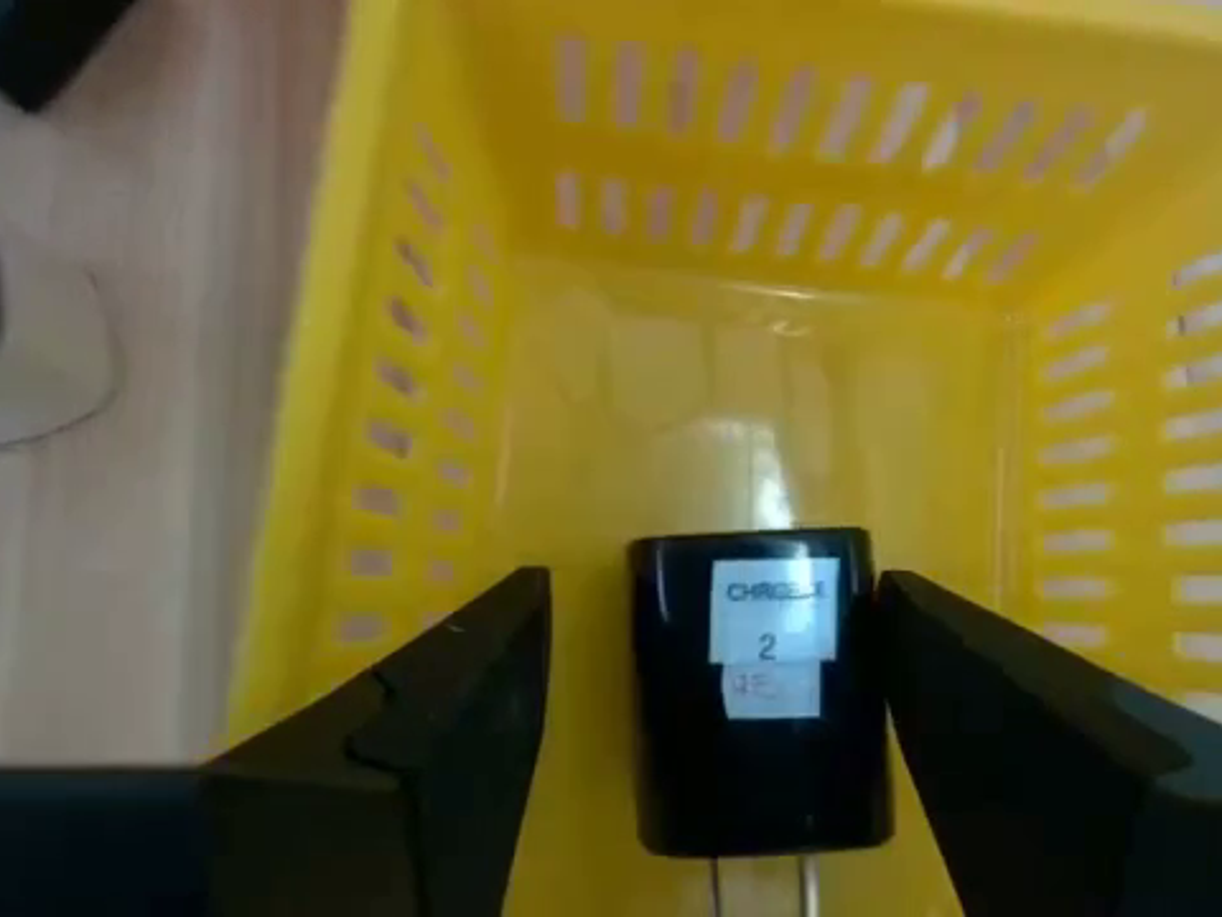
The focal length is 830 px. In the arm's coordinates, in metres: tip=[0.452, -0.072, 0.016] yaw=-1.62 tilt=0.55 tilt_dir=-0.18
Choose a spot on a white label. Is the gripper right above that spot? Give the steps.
White label: pixel (752, 689)
Going straight down, the gripper lands at: (719, 602)
Gap right in the image ≈ 0.001 m
Gap up in the image ≈ -0.010 m
Image right, in the arm's axes = (cos(yaw), sin(yaw)) = (cos(-1.62), sin(-1.62)) = (-0.049, -0.999)
Image up, in the arm's axes = (-sin(yaw), cos(yaw)) = (0.999, -0.049)
Move = gap right * image right + gap up * image up = 0.001 * (-0.049, -0.999) + (-0.010) * (0.999, -0.049) = (-0.010, -0.001) m
Goal = tip + move = (0.452, -0.072) + (-0.010, -0.001) = (0.442, -0.073) m
Length of the move = sqrt((-0.010)^2 + (-0.001)^2) = 0.010 m
Lined up (within 0.02 m)? 0.010 < 0.02, so yes
